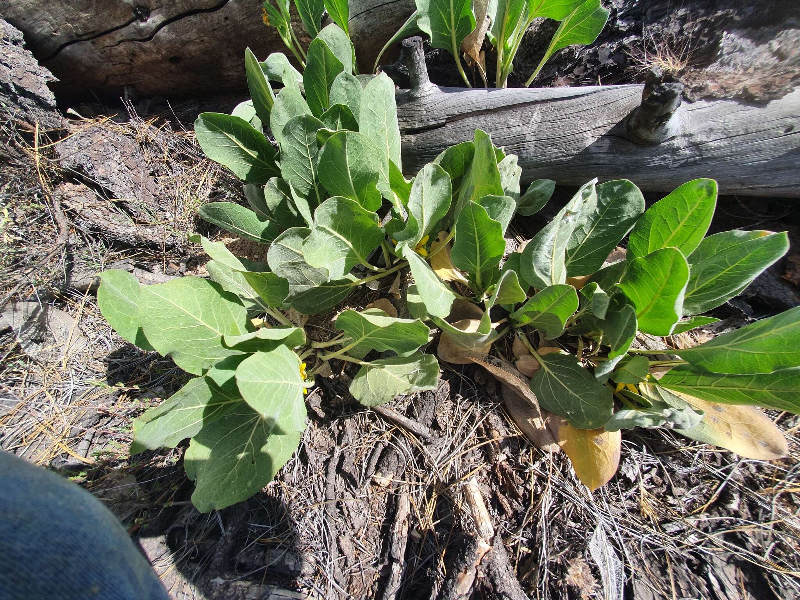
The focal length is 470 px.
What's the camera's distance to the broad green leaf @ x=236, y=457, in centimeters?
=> 45.4 cm.
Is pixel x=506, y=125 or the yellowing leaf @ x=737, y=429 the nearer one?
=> The yellowing leaf @ x=737, y=429.
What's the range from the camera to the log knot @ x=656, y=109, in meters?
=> 0.483 m.
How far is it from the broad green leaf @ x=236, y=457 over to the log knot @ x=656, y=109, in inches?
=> 21.7 in.
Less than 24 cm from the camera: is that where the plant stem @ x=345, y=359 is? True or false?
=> False.
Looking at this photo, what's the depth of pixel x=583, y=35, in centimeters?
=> 56.7 cm.
